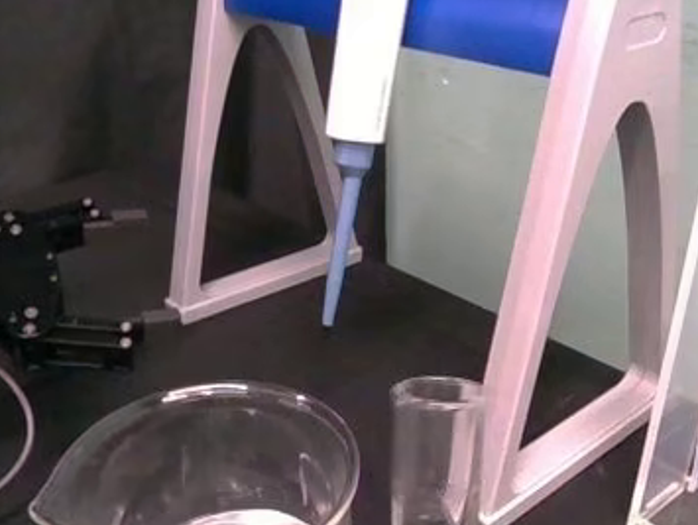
In this picture, how far from the camera is the tube at (x=437, y=500)? Tell me briefly. -> 0.14 metres.
Depth comparison between the spot at (x=352, y=347) and the spot at (x=63, y=156): which is farther? Tell me briefly. -> The spot at (x=63, y=156), I'd say.
I'm trying to figure out how much farther back the spot at (x=577, y=488) is than the spot at (x=441, y=522). Any idea? Tell me briefly. -> By about 0.26 metres.
The spot at (x=40, y=350) — depth? Tell me briefly. -> It's about 0.37 metres away.
Give the depth of the spot at (x=69, y=380) relative to the camera. Tell me briefly. -> It's 0.50 metres away.
